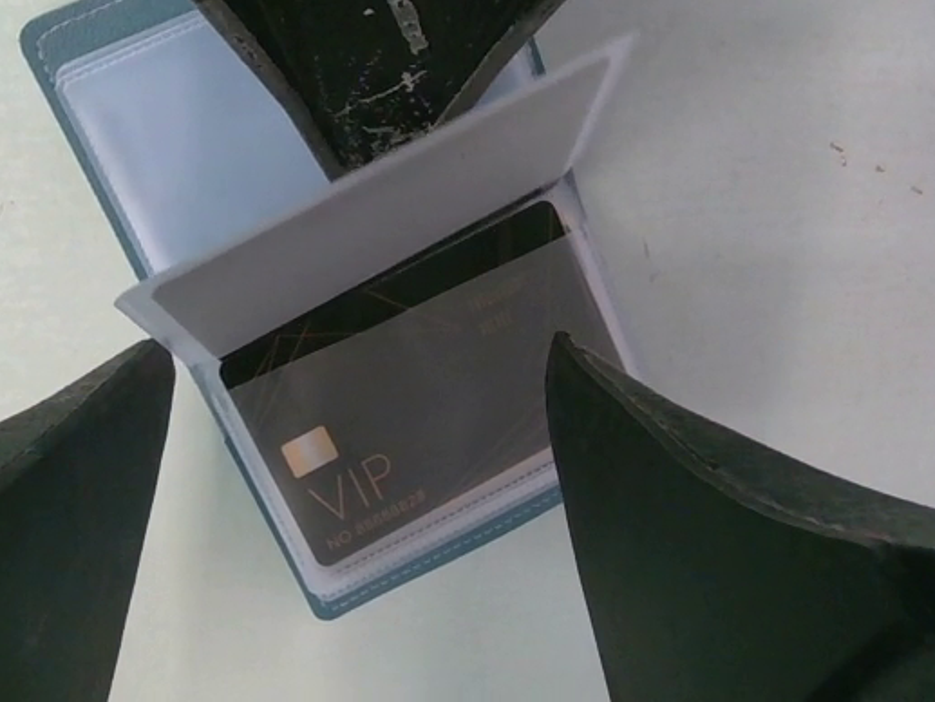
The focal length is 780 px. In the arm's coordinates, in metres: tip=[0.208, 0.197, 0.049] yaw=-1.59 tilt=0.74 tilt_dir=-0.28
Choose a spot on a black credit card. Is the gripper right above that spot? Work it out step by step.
Black credit card: at (387, 393)
Spot straight below the gripper: (334, 327)
Offset right in the image: about 0.012 m
Offset up in the image: about -0.016 m
Image right, in the arm's axes = (cos(yaw), sin(yaw)) = (cos(-1.59), sin(-1.59)) = (-0.019, -1.000)
Image up, in the arm's axes = (-sin(yaw), cos(yaw)) = (1.000, -0.019)
Move = offset right * image right + offset up * image up = 0.012 * (-0.019, -1.000) + (-0.016) * (1.000, -0.019) = (-0.016, -0.012) m
New position = tip + move = (0.208, 0.197) + (-0.016, -0.012) = (0.192, 0.185) m
Distance to move = sqrt((-0.016)^2 + (-0.012)^2) = 0.02000 m
Lined up (within 0.02 m)? 0.02000 >= 0.02, so no
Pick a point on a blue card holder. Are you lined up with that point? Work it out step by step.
Blue card holder: at (196, 160)
Spot straight below the gripper: (334, 327)
Offset right in the image: about -0.028 m
Offset up in the image: about 0.036 m
Image right, in the arm's axes = (cos(yaw), sin(yaw)) = (cos(-1.59), sin(-1.59)) = (-0.019, -1.000)
Image up, in the arm's axes = (-sin(yaw), cos(yaw)) = (1.000, -0.019)
Move = offset right * image right + offset up * image up = -0.028 * (-0.019, -1.000) + 0.036 * (1.000, -0.019) = (0.037, 0.027) m
New position = tip + move = (0.208, 0.197) + (0.037, 0.027) = (0.245, 0.224) m
Distance to move = sqrt(0.037^2 + 0.027^2) = 0.046 m
Lined up (within 0.02 m)? 0.046 >= 0.02, so no
